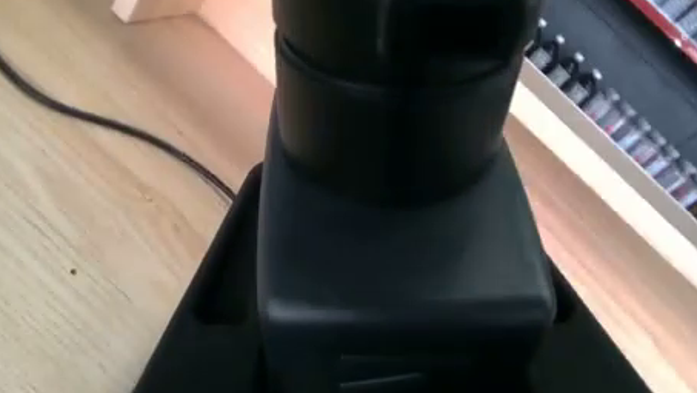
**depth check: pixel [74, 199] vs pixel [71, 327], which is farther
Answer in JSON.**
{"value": "pixel [74, 199]"}

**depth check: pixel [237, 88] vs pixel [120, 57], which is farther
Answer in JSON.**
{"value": "pixel [237, 88]"}

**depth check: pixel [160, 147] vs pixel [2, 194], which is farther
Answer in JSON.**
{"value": "pixel [160, 147]"}

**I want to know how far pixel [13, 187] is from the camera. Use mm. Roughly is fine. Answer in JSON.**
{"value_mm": 246}

